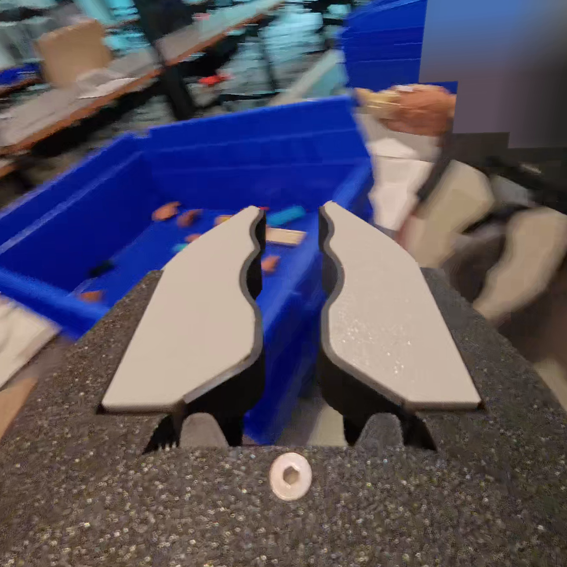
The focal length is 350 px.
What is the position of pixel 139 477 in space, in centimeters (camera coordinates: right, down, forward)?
(-2.0, 2.6, 5.5)

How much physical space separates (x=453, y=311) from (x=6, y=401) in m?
0.384

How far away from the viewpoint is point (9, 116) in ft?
5.692

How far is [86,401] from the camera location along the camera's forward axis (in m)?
0.068

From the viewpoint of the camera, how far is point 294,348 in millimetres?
229

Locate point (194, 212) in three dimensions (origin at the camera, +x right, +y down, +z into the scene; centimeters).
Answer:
(-9.7, -8.2, 38.6)

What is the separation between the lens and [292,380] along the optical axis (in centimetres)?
22.8

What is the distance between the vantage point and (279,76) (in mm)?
3552

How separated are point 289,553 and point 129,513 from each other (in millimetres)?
21

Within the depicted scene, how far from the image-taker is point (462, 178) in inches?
7.66

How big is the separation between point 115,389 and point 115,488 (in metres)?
0.020

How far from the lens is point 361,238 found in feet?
0.344

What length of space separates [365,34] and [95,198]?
1.889ft

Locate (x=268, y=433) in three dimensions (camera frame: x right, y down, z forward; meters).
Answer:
(-0.008, 0.082, 0.215)

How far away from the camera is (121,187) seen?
393 mm

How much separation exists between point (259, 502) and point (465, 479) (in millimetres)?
29

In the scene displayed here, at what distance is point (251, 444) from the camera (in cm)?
24.3
